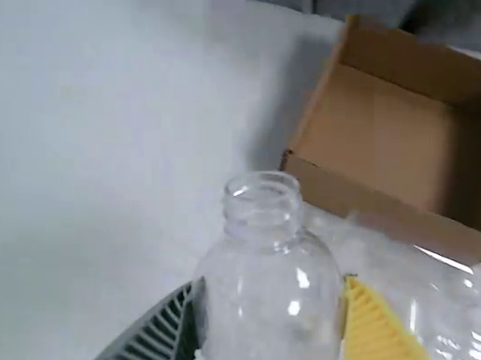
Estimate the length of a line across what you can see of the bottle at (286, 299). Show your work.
Actual size ≈ 4.2 cm
Edge pixels: (195, 299), (339, 299)
Apparent size = 339 − 195 = 144 px
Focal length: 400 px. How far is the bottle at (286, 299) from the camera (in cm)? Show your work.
Depth = focal length × actual size / apparent size = 400 × 4.2 / 144 = 11.7 cm
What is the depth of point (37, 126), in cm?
33.0
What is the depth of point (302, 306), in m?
0.113
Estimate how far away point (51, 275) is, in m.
0.275
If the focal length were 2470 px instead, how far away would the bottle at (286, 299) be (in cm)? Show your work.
Depth = focal length × actual size / apparent size = 2470 × 4.2 / 144 = 72.0 cm
